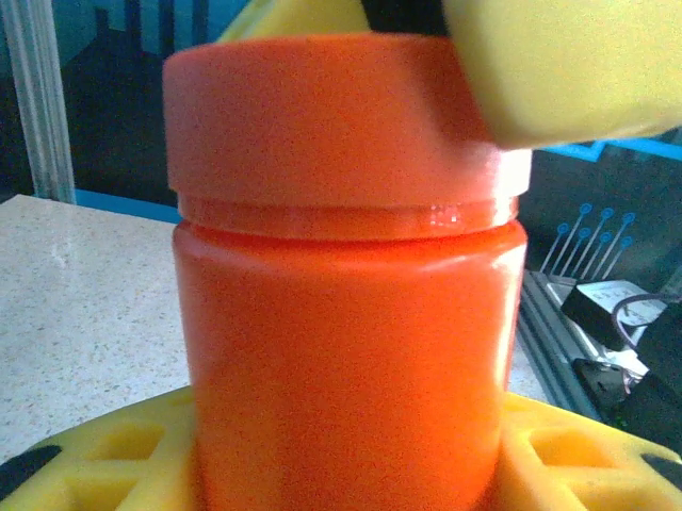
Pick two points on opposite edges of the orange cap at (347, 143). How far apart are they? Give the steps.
True span ≈ 1.6 cm
Endpoints: (343, 35), (350, 207)
Apparent span = √((350 − 343)² + (207 − 35)²) = 172 px
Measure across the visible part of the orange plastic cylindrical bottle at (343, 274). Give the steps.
True span ≈ 4.3 cm
Endpoints: (178, 282), (521, 267)
Apparent span = √((521 − 178)² + (282 − 267)²) = 343 px
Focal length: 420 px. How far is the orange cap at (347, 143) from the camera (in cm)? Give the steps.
Depth = focal length × true span / apparent span = 420 × 1.6 / 172 = 3.9 cm
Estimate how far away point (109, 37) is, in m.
0.537
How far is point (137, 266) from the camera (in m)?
0.500
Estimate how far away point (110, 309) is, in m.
0.430
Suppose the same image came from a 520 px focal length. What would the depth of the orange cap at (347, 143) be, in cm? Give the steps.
Depth = focal length × true span / apparent span = 520 × 1.6 / 172 = 4.8 cm
